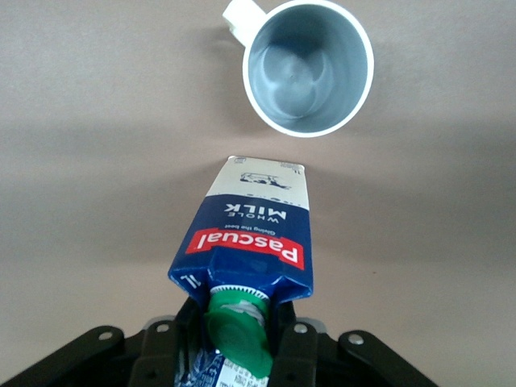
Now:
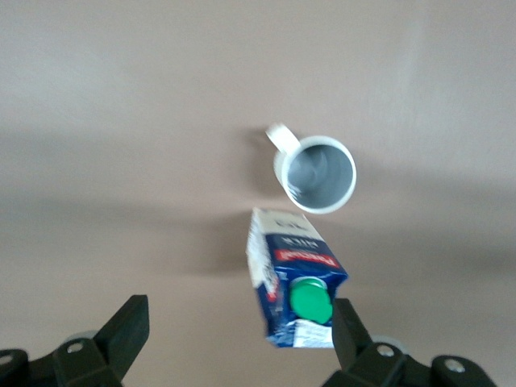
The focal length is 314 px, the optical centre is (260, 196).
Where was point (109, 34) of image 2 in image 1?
out of view
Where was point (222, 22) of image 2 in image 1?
out of view
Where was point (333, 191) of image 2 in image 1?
[342, 103]
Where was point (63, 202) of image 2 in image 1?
out of view
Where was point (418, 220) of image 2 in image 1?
[487, 145]
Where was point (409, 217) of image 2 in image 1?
[471, 141]
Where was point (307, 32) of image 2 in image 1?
out of view
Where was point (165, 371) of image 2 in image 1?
hidden
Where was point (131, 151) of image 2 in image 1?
[48, 87]
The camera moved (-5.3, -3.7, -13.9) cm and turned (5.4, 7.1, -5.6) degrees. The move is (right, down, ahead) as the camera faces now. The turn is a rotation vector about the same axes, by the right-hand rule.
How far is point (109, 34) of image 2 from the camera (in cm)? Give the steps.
In image 1: out of view, so can't triangulate
Estimated depth ≈ 38.0 cm
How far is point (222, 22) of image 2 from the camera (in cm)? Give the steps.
In image 1: out of view, so can't triangulate
Estimated depth ≈ 38.9 cm
